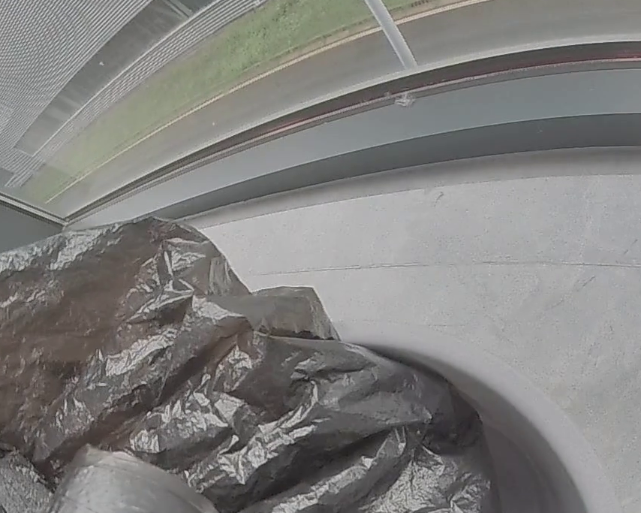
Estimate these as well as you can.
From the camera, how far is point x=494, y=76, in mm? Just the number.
401

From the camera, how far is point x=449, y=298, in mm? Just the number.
387

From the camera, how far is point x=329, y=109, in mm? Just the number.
502

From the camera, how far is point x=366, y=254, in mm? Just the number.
453

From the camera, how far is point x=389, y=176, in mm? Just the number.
476

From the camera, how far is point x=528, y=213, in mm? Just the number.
380

